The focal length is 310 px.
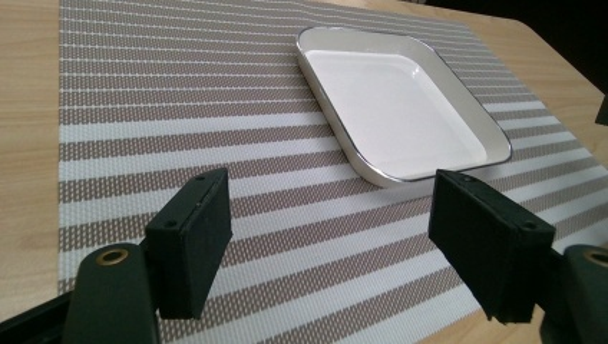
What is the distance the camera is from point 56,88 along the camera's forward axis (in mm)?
165

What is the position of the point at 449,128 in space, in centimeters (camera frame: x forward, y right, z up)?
(26.6, 12.5, 3.8)

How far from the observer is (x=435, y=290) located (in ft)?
0.562

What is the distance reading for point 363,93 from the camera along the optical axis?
25.3cm

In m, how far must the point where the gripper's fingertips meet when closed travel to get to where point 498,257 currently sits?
0.057

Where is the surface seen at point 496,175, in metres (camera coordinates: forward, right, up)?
(0.250, 0.156, -0.003)

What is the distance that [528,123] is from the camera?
0.320 metres

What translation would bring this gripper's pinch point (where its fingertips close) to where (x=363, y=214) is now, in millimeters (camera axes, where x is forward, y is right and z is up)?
(71, 26, -17)

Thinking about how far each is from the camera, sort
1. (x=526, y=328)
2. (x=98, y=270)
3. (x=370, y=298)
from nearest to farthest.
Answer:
(x=98, y=270)
(x=370, y=298)
(x=526, y=328)

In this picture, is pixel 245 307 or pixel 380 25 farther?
pixel 380 25

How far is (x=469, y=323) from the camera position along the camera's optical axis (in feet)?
0.546

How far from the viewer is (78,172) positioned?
0.472 ft

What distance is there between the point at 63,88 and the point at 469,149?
284mm

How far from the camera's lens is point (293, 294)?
0.145 m

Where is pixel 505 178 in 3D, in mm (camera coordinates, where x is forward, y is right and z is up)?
(252, 164, -5)

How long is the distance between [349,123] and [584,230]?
209 millimetres

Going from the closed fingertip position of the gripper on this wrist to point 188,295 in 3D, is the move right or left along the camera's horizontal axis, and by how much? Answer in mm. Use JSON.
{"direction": "left", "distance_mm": 35}

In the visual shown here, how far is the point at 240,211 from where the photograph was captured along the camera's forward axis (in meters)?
0.160

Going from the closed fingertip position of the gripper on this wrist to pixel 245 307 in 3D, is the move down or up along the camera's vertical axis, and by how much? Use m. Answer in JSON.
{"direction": "down", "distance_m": 0.051}

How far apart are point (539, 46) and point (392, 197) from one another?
459 mm

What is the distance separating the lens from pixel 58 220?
0.427 feet

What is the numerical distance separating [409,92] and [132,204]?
23.6 centimetres

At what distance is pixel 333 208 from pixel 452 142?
0.138 meters

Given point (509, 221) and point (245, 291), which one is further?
point (245, 291)

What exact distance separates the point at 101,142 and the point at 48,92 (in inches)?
1.67

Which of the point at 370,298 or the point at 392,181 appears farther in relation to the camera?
the point at 392,181

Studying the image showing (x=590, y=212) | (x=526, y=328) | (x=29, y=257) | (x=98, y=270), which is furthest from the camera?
(x=590, y=212)
